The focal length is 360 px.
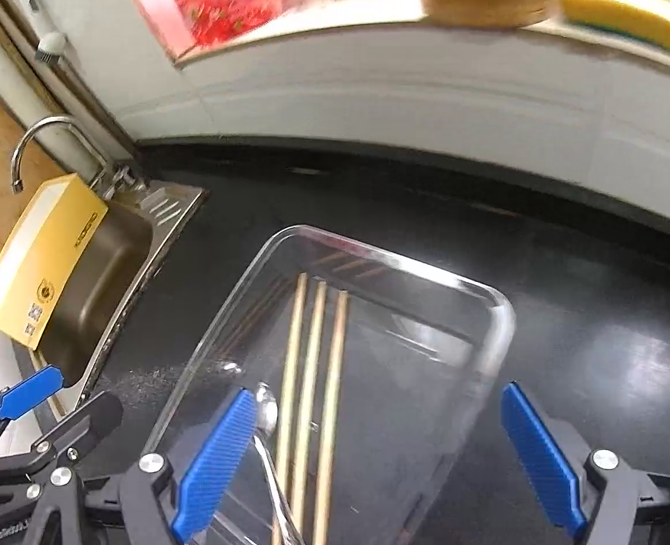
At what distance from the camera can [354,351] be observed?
0.273 metres

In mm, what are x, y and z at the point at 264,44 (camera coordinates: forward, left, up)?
(283, 73, 215)

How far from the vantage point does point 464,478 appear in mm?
198

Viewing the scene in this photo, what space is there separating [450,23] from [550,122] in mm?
102

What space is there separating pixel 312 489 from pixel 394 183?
290 mm

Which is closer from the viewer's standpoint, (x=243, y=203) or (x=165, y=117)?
(x=243, y=203)

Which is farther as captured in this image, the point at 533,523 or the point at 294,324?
the point at 294,324

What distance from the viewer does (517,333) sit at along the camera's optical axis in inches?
9.31

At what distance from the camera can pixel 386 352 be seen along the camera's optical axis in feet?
0.864

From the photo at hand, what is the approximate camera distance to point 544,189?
251 mm

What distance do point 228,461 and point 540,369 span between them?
0.220 metres

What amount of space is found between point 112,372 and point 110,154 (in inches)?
22.45

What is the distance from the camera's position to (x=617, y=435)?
0.554 feet

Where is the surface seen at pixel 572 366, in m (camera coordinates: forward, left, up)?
(0.208, -0.170, -0.067)

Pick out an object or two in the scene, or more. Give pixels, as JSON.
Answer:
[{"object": "yellow sponge", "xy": [627, 21]}]

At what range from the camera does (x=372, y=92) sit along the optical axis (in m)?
0.280

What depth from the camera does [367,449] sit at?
0.229 metres

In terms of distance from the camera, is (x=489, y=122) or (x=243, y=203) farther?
(x=243, y=203)
